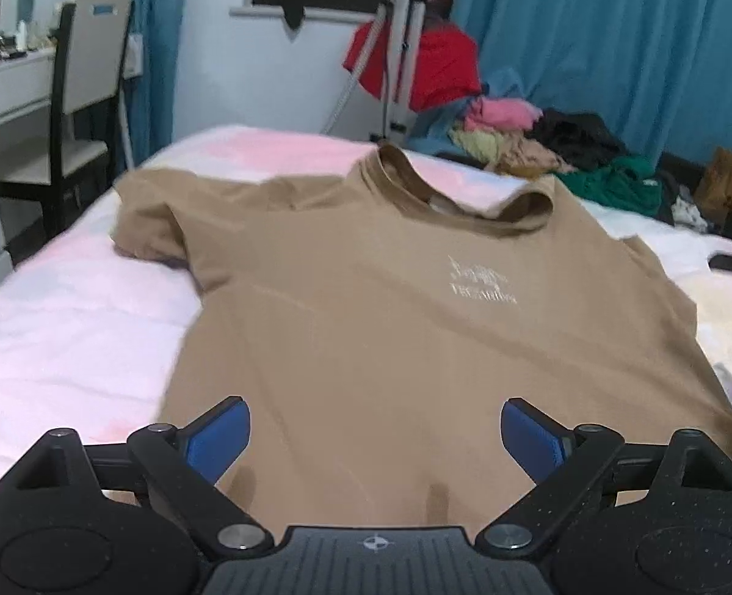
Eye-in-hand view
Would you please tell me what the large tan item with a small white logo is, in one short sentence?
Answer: It is a tan shirt laid out flat.
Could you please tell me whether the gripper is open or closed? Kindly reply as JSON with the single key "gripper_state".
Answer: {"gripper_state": "open"}
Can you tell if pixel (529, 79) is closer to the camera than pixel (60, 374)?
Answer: Nope.
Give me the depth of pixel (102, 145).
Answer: 51.6 in.
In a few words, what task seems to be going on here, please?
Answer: Folding a garment
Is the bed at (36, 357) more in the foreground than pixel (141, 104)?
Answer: Yep.
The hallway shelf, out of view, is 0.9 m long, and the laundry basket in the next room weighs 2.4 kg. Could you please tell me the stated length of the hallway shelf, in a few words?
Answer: 0.9 m
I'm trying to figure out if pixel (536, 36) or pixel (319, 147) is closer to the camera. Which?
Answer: Pixel (319, 147).
